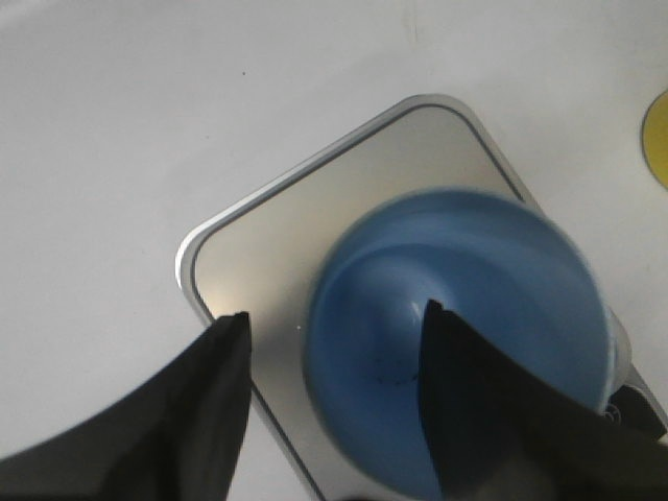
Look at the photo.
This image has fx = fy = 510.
1. Let me know the depth of point (251, 416). A rough figure will do. Don't use digits.
twenty-three centimetres
2. farther from camera: point (379, 173) or point (101, 53)?
point (101, 53)
3. What is the distance between the camera and point (188, 26)? A rough figure will do. Don't use digits.
twenty-five centimetres
